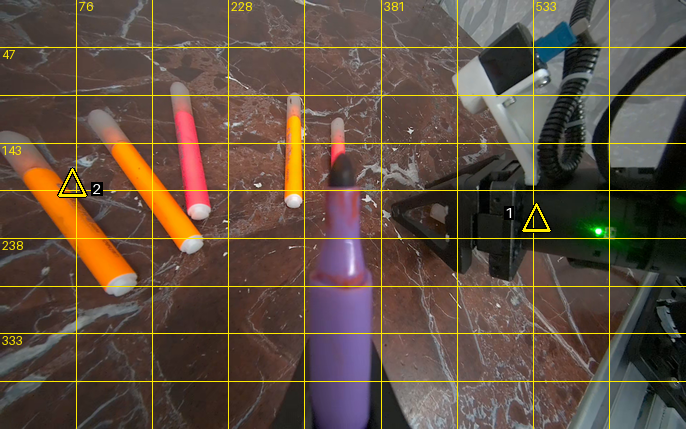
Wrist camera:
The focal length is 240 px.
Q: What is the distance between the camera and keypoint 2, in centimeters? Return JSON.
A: {"result_cm": 17.1}
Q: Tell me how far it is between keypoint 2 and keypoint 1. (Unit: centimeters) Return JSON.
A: {"result_cm": 32.2}
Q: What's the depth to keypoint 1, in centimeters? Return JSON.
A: {"result_cm": 16.0}
